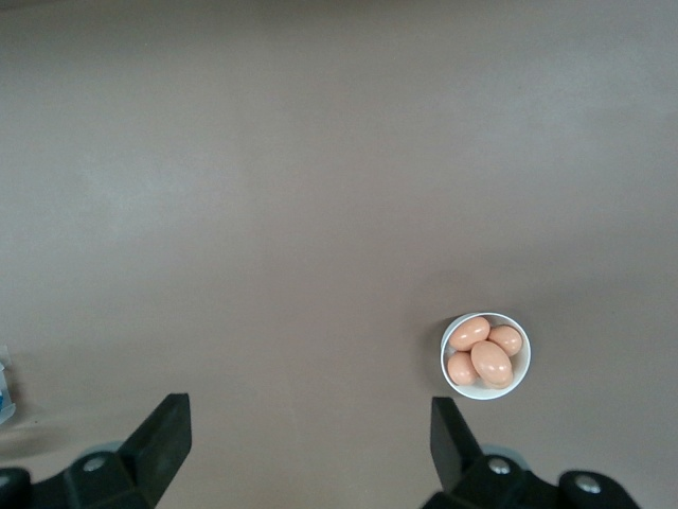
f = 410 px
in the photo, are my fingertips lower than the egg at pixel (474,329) yes
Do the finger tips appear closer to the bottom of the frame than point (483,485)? no
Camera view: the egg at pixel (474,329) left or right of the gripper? right
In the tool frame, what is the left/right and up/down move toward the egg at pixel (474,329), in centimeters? right 18.8 centimetres, down 7.9 centimetres
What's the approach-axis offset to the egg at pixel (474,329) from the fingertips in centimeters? about 36.4 centimetres
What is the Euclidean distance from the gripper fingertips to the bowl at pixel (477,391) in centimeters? about 44.1 centimetres
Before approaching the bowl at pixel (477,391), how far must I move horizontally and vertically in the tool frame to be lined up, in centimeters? right 19.4 centimetres, down 16.3 centimetres
